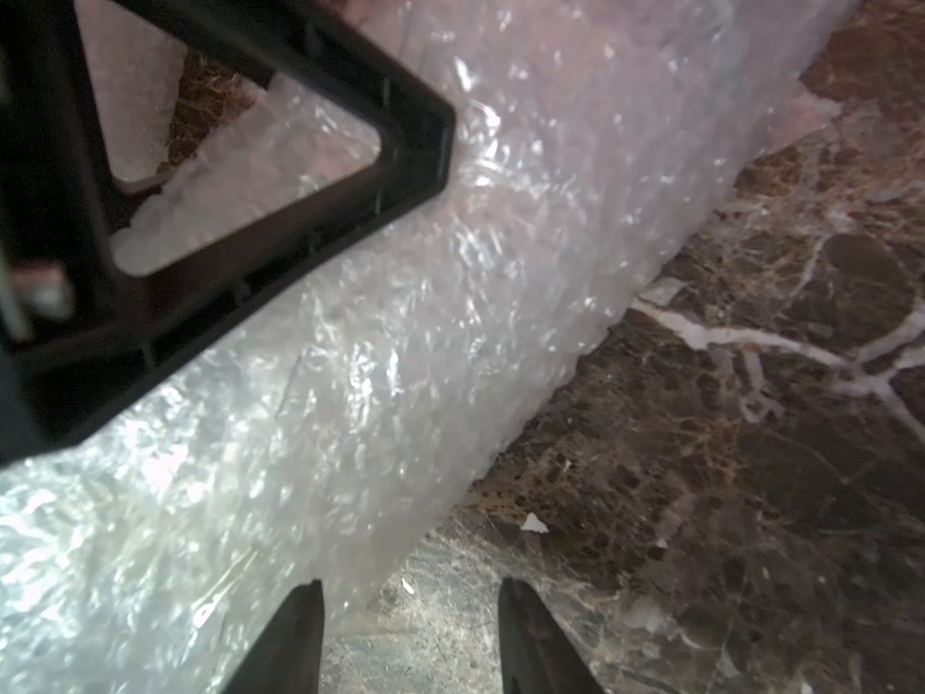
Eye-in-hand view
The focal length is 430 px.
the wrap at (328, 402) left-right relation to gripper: left
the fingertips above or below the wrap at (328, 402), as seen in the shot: below
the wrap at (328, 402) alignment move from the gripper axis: left by 1.5cm / up by 4.5cm
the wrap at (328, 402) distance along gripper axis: 0.7cm
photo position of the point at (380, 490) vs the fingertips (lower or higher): higher
